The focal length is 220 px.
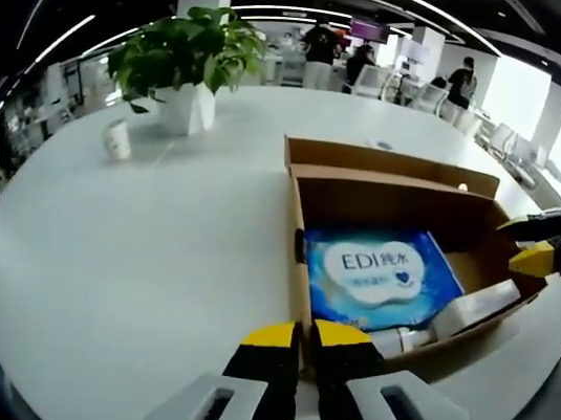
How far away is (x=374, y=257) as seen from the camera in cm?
20.2

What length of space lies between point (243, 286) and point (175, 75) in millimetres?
398

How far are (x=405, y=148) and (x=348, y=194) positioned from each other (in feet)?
1.335

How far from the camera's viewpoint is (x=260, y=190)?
32.5 cm

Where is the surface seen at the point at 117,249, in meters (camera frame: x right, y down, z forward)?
(-0.217, 0.047, 0.232)

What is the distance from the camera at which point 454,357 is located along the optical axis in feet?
0.451

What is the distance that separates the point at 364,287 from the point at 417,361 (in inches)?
3.88

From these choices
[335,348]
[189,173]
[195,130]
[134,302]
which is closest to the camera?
[335,348]

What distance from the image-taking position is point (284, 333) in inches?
3.57

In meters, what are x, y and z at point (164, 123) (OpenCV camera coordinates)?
(-0.283, -0.209, 0.451)

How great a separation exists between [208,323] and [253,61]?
510mm

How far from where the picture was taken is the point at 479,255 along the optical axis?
22.3 cm

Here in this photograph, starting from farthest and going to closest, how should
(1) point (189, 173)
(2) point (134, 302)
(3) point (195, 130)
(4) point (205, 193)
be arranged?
(3) point (195, 130) > (1) point (189, 173) > (4) point (205, 193) > (2) point (134, 302)

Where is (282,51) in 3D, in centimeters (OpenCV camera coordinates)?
(-4.3, -212.7, 243.5)

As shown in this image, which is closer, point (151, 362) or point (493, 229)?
point (151, 362)

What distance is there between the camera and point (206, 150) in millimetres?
415

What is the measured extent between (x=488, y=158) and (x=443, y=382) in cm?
93.2

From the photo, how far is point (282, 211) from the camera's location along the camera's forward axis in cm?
29.3

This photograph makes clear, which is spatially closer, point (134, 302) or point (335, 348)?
point (335, 348)

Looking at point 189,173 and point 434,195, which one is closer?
point 434,195

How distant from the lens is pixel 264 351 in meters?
0.077

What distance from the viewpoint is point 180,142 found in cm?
44.4

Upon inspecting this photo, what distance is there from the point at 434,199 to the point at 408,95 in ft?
11.794
